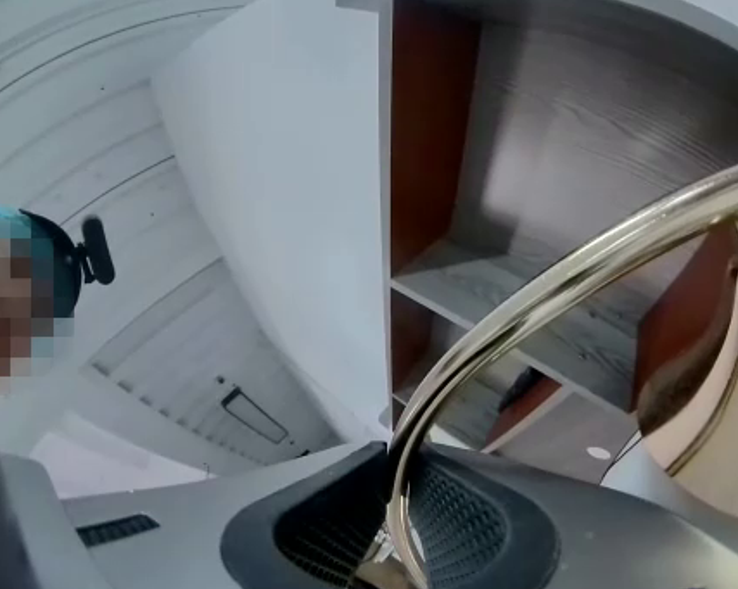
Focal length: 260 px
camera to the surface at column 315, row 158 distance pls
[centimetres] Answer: 47.3
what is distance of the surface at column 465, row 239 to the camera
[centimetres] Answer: 33.2
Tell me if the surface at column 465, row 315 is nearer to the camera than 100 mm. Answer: No.
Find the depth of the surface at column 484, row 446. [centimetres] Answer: 39.3
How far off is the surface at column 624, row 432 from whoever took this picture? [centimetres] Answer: 27.5
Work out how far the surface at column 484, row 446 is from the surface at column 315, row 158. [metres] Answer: 0.621
